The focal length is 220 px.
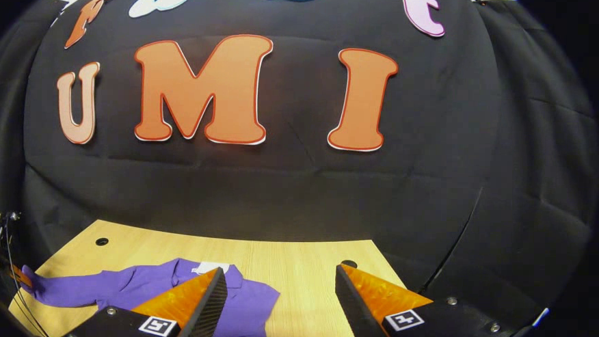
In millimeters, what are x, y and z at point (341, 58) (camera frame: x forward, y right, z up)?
(460, 108, 299)

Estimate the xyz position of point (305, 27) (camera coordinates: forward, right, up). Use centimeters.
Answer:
(42.0, 2.8, 38.2)

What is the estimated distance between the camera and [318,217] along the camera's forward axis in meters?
0.681

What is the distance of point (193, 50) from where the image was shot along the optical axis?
1.340ft

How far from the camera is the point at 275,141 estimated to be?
0.542 meters

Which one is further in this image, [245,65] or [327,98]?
[327,98]

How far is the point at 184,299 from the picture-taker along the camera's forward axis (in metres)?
0.088

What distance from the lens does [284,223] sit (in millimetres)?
676

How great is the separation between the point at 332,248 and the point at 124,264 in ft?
2.283

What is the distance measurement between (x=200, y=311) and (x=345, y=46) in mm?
583

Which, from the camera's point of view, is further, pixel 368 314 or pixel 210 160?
pixel 210 160

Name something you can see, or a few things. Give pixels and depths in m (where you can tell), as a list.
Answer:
- sleeve (73, 288)
- table (312, 335): 0.335 m
- garment (244, 329): 0.325 m

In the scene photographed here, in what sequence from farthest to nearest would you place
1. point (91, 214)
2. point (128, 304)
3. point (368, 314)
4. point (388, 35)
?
point (91, 214), point (388, 35), point (128, 304), point (368, 314)

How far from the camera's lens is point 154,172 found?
54.1 cm

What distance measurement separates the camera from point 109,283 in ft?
1.059

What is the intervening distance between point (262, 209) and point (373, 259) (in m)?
0.425

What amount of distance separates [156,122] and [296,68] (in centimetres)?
38.7

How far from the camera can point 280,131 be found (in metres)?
0.530
